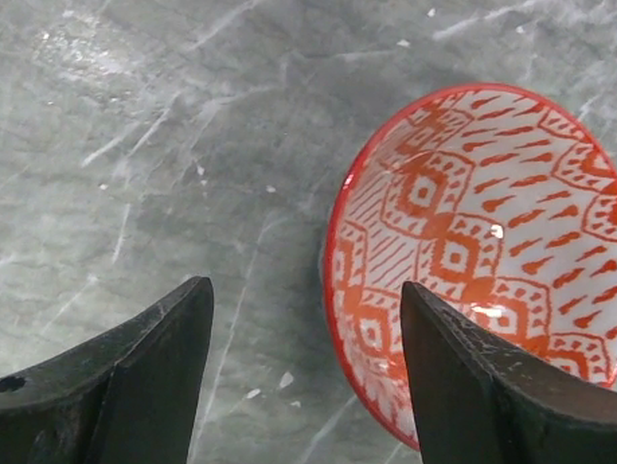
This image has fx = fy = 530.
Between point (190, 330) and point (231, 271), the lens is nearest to point (190, 330).
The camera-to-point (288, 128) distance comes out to 20 cm.
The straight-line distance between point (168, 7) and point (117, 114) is 4 cm.
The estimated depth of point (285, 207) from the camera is 20 cm.
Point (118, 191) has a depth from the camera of 18 cm.
